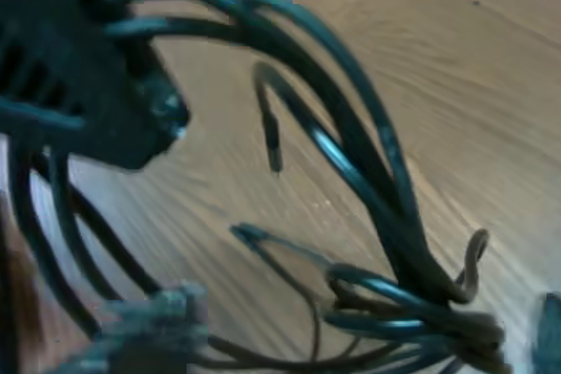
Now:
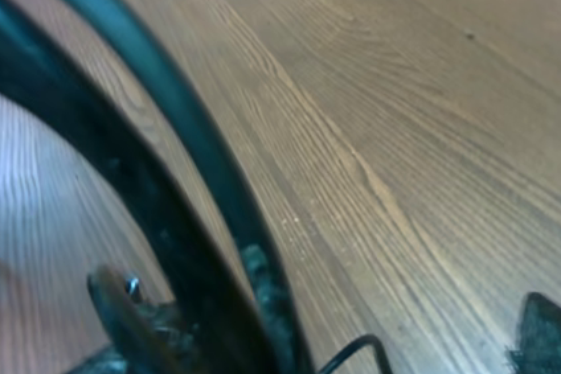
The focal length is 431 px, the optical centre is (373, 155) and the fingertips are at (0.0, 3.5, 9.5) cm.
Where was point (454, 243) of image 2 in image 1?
[485, 208]
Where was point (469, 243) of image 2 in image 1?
[500, 206]
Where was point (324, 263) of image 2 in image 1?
[361, 242]
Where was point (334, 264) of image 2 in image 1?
[371, 243]
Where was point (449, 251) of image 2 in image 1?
[481, 216]
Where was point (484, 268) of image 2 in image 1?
[518, 227]
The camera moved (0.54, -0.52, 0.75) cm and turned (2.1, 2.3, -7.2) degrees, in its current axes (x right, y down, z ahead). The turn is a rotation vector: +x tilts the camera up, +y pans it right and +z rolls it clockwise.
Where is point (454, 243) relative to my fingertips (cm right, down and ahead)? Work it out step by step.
In image 1: (485, 208)
Lens distortion: small
Corrected for the turn = (485, 208) rotated by (-2.1, -2.3, 7.2) degrees = (459, 236)
Shift in y = 236 − 243 = -7 px, too small to triangulate
Depth by eye ≈ 35.1 cm
Right of the camera = (x − centre x) × depth / focal length = (454 − 373) × 35.1 / 431 = 6.6 cm
Down from the camera = (y − centre y) × depth / focal length = (243 − 155) × 35.1 / 431 = 7.2 cm
From the fingertips = (right, down, depth) − fingertips = (6.6, 7.2, 35.1) − (0.0, 3.5, 9.5) = (6.6, 3.7, 25.6) cm
Between the fingers? no
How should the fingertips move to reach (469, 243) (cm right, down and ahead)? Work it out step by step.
In image 1: (500, 206)
Lens distortion: small
Corrected for the turn = (500, 206) rotated by (-2.1, -2.3, 7.2) degrees = (474, 236)
Shift in y = 236 − 243 = -7 px, too small to triangulate
Depth by eye ≈ 34.9 cm
Right of the camera = (x − centre x) × depth / focal length = (469 − 373) × 34.9 / 431 = 7.8 cm
Down from the camera = (y − centre y) × depth / focal length = (243 − 155) × 34.9 / 431 = 7.1 cm
From the fingertips = (right, down, depth) − fingertips = (7.8, 7.1, 34.9) − (0.0, 3.5, 9.5) = (7.8, 3.6, 25.4) cm
Between the fingers? no
